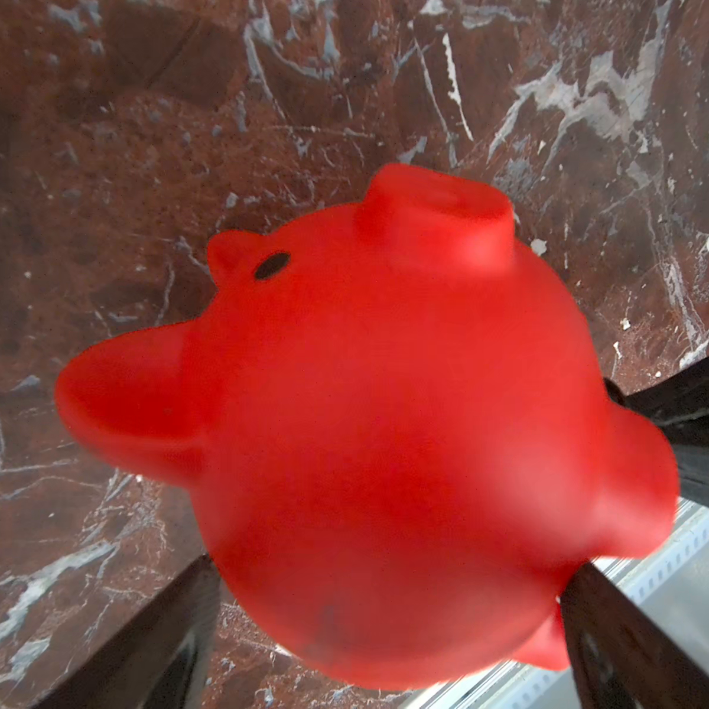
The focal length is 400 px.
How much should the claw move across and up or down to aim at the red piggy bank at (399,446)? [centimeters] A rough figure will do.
0 cm to the right; 4 cm up.

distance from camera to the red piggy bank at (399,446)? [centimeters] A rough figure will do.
7 cm.

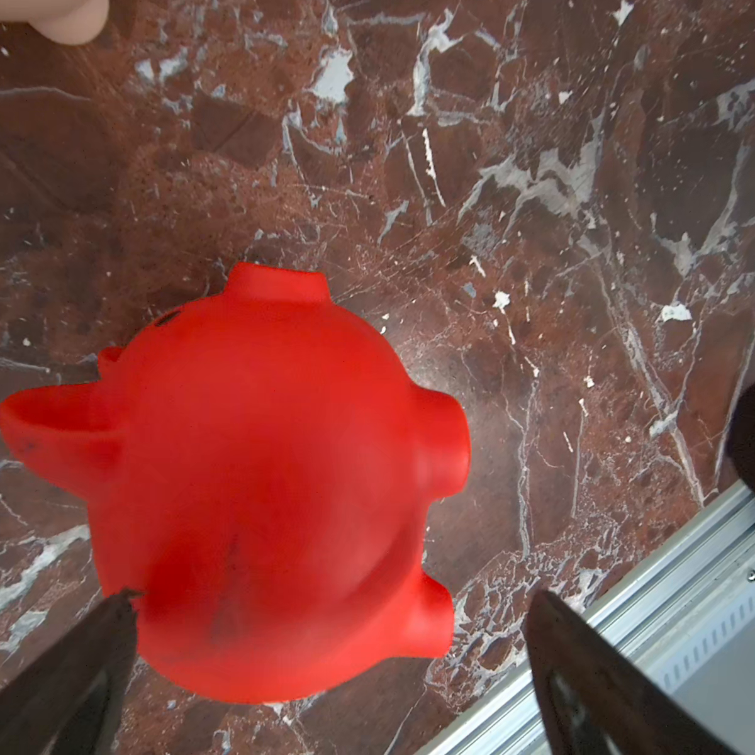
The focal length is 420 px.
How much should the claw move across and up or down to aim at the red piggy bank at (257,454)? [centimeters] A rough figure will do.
2 cm to the left; 3 cm up.

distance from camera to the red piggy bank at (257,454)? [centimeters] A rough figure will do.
9 cm.

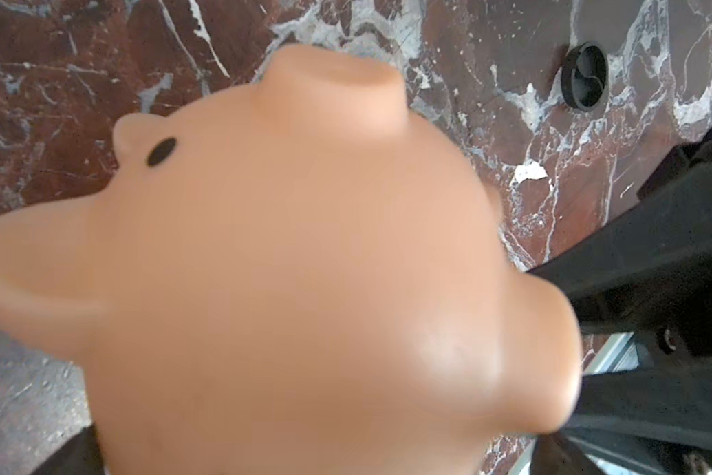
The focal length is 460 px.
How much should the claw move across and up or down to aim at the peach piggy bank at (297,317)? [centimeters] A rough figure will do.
0 cm to the left; 4 cm up.

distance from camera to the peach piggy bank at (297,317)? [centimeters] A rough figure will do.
7 cm.

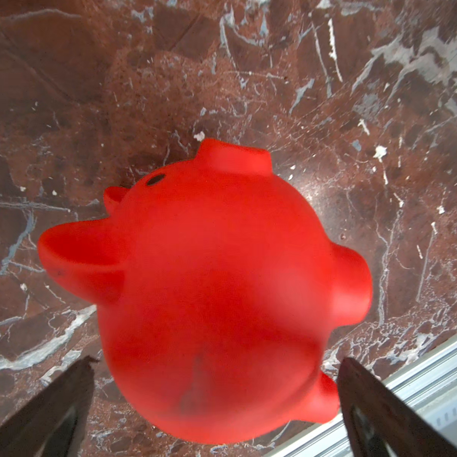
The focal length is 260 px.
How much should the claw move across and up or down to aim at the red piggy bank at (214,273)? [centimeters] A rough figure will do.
0 cm to the left; 4 cm up.

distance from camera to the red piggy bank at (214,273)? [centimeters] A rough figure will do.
8 cm.

